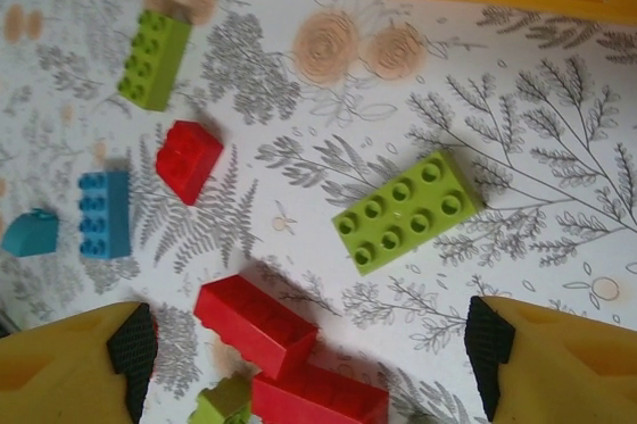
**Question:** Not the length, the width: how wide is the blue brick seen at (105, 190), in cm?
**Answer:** 3.4 cm.

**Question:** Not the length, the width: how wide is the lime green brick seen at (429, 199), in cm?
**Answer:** 3.1 cm.

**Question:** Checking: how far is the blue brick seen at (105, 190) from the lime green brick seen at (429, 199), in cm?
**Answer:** 23.4 cm.

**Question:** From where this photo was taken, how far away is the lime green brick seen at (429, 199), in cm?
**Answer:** 19.5 cm.

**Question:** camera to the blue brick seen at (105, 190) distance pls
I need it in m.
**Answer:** 0.319 m.

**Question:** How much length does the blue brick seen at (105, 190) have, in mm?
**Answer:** 62 mm.

